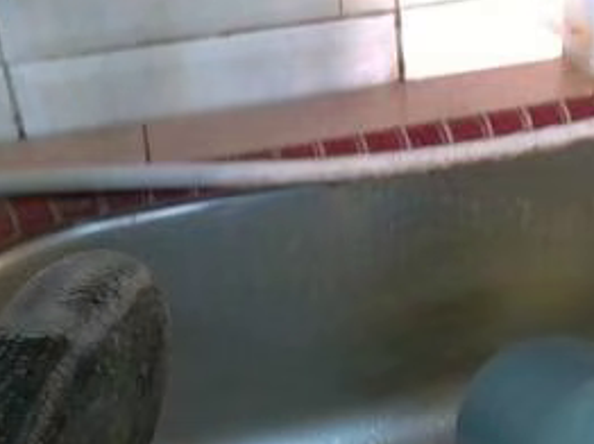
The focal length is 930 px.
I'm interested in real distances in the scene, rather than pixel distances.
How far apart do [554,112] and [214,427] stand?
207 millimetres

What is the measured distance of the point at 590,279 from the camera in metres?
0.420

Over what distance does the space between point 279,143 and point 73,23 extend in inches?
4.22

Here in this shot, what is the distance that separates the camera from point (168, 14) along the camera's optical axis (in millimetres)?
423

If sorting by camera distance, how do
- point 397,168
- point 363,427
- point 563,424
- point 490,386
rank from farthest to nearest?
point 363,427, point 397,168, point 490,386, point 563,424

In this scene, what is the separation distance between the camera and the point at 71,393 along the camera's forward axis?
2.88 inches

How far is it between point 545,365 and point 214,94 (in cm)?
20.7

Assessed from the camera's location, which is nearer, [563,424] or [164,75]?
[563,424]

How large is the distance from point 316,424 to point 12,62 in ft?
0.698

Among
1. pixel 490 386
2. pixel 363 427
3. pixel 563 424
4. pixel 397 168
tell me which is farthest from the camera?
pixel 363 427

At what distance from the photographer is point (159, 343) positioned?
0.102 meters

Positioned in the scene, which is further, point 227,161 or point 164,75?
point 164,75

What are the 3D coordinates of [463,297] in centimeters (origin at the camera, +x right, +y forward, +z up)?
(7.5, 41.3, -3.5)

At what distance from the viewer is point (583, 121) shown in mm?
400

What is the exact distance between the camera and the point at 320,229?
0.386 m

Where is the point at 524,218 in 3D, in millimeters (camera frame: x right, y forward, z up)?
(101, 403, 1)

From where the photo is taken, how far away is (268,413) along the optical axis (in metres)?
0.415

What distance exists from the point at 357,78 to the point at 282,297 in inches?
4.91

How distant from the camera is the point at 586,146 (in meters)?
0.394

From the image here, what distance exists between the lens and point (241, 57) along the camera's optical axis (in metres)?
0.437

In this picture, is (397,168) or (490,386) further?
(397,168)

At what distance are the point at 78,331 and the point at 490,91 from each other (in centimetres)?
37.8

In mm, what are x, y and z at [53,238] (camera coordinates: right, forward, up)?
(-94, 361, -7)
